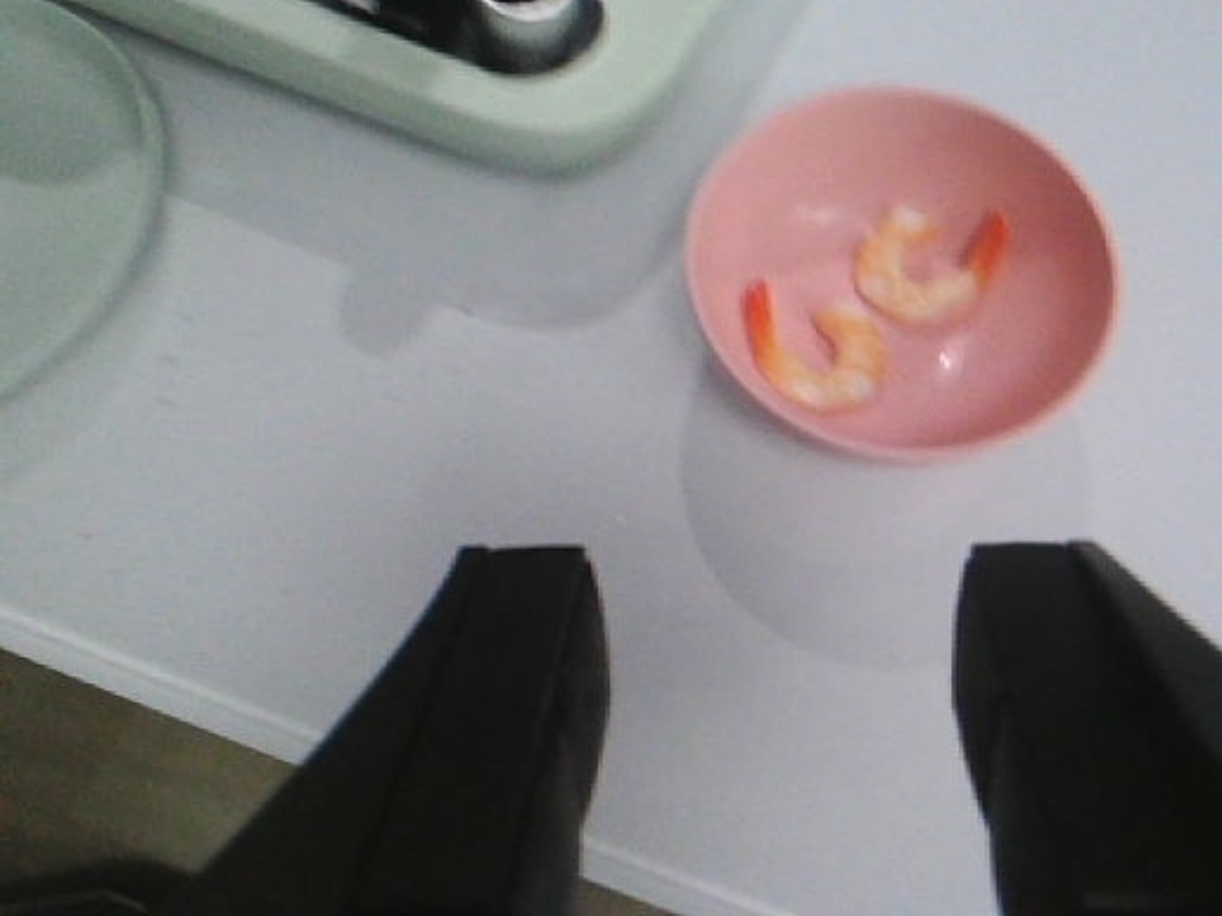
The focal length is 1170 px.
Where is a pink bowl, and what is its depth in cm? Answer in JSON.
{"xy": [1073, 264], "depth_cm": 37.6}
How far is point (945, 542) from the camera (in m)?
0.38
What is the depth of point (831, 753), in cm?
34.4
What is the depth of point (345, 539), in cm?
35.7
